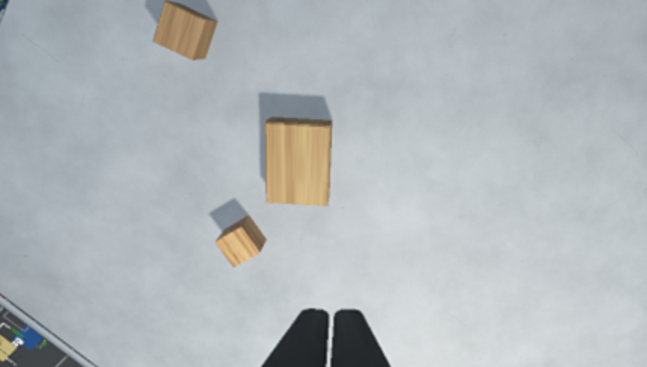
Checking: how far is the block at (297, 160) from my camera right now? I need it in centimetres.

Approximately 35.9 centimeters.

Is the spot at (290, 293) nearer than 70 centimeters to the camera or not?

Yes.

Distance of the cube at (240, 240) relative to the block at (297, 160)? I need it in centimetres.

Approximately 8.7 centimeters.

Estimate the camera's range to the cube at (240, 240). I need it in centimetres.

Approximately 38.4 centimeters.

From this vantage point, how far off is the spot at (208, 144)? I need it in centimetres.

Approximately 39.0 centimeters.

is the camera less than 30 centimeters away from the spot at (136, 65)

No.

